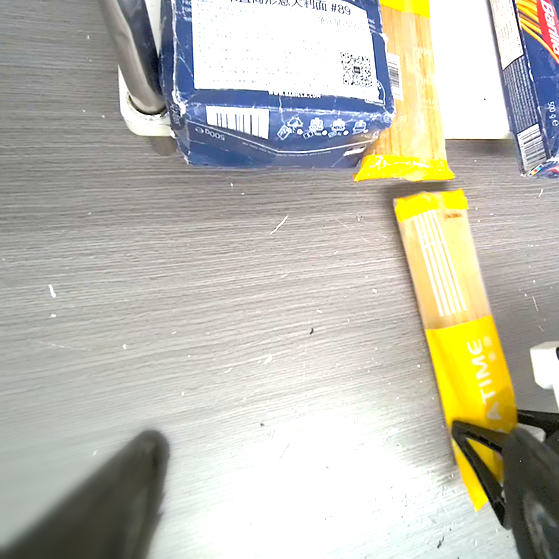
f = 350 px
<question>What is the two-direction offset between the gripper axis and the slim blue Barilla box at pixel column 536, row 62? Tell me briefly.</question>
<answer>That's 208 millimeters right and 91 millimeters up.</answer>
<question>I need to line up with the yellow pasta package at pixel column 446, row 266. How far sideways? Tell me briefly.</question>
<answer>Looks like 113 millimeters right.</answer>
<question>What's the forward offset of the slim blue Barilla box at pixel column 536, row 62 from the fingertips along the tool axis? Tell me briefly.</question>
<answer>328 millimeters.</answer>
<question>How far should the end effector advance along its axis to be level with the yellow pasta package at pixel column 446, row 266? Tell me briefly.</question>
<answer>Close to 232 millimeters.</answer>
